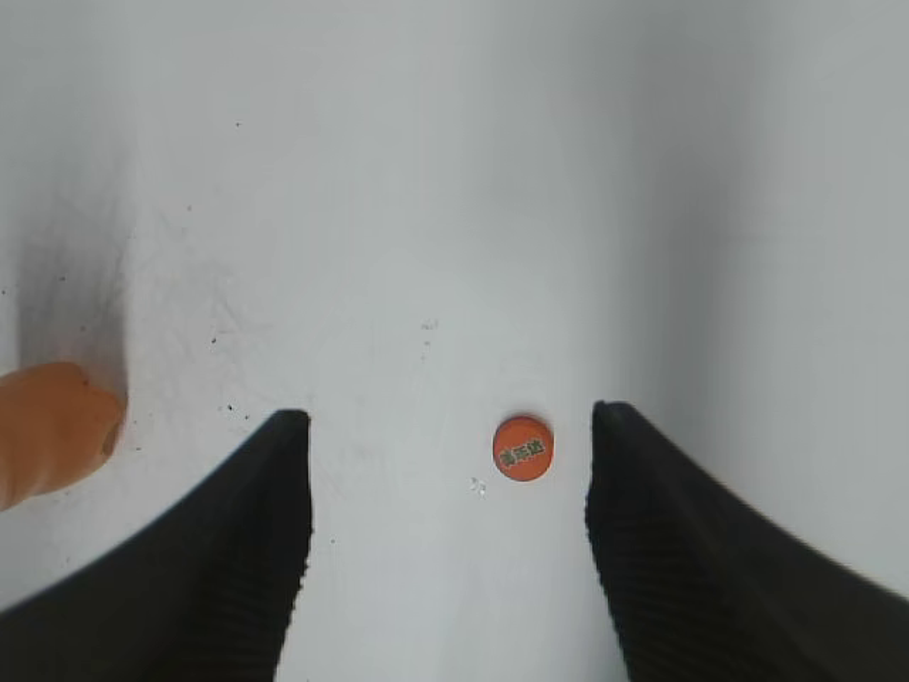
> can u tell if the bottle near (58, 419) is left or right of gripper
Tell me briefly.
The bottle near (58, 419) lies to the gripper's left.
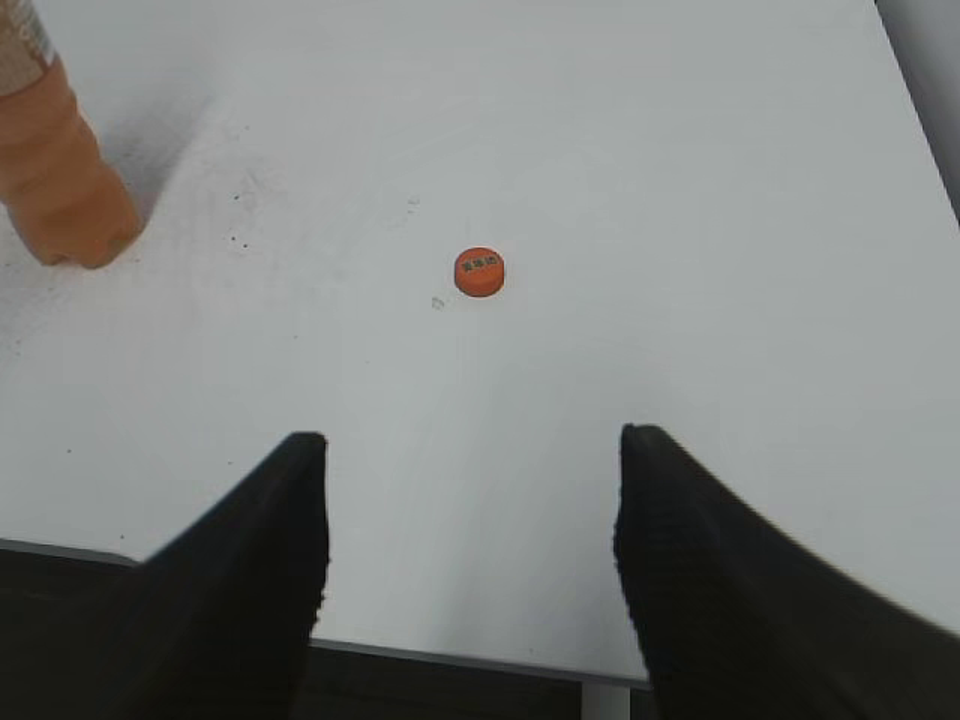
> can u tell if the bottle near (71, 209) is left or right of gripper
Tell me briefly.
The bottle near (71, 209) lies to the gripper's left.
